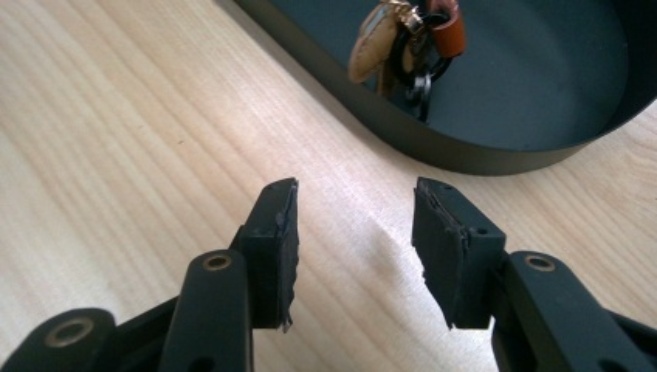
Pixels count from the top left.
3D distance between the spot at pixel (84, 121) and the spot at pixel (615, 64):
25.9 cm
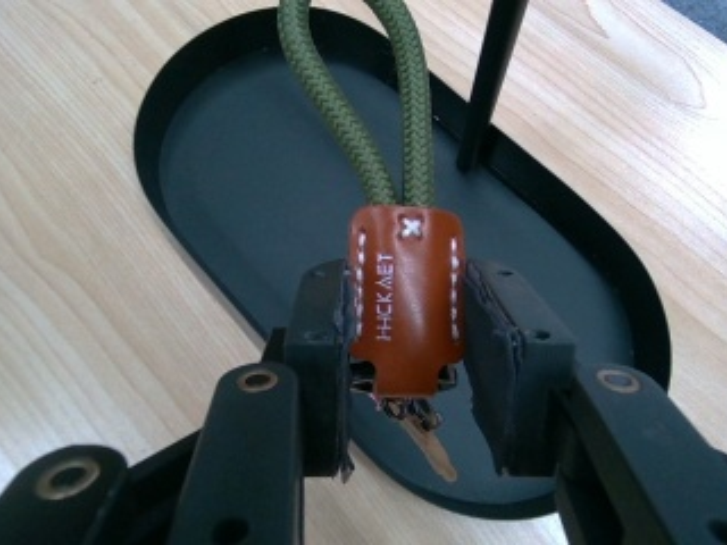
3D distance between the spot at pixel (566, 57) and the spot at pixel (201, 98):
22.1 cm
